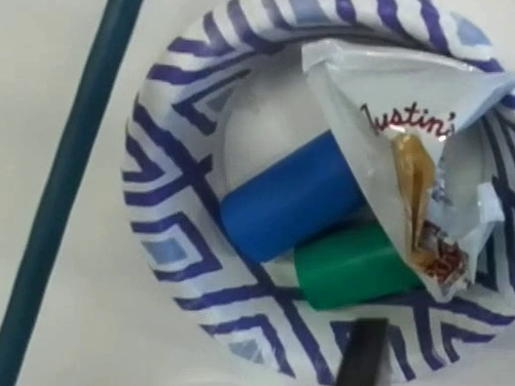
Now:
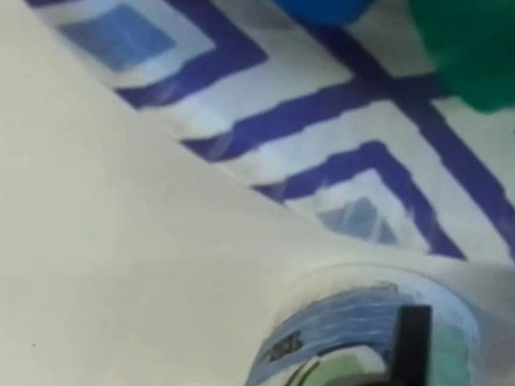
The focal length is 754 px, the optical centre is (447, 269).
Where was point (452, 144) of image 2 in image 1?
[298, 321]
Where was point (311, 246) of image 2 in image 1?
[200, 369]
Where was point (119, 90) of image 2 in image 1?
[156, 271]
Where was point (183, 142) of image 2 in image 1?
[175, 299]
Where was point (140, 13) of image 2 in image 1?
[177, 242]
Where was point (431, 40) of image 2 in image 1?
[300, 275]
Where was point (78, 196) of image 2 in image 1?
[63, 315]
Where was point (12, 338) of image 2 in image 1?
out of view
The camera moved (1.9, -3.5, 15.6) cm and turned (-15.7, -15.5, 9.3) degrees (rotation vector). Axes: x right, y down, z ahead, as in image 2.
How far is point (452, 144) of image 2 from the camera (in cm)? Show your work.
Match in image 1: (298, 321)
Lens distortion: small
Without the rotation = (298, 321) rotated by (15.7, 15.5, -9.3) degrees = (497, 119)
Disparity in x = 497 − 452 = 45 px
Pixels from centre = 497 − 447 = 50 px
Depth = (focal length × move right − pixels from centre × move ahead) / disparity = (754 × 1.9 − 50 × 15.6) / 45 = (1432.6 − 780) / 45 = 652.6 / 45 = 14.5 cm
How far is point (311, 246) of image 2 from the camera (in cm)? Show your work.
Match in image 1: (200, 369)
Lens distortion: small
Without the rotation = (200, 369) rotated by (15.7, 15.5, -9.3) degrees = (415, 182)
Disparity in x = 415 − 311 = 104 px
Pixels from centre = 415 − 447 = -32 px
Depth = (focal length × move right − pixels from centre × move ahead) / disparity = (754 × 1.9 − (-32) × 15.6) / 104 = (1432.6 − (-499.2)) / 104 = 1931.8 / 104 = 18.6 cm
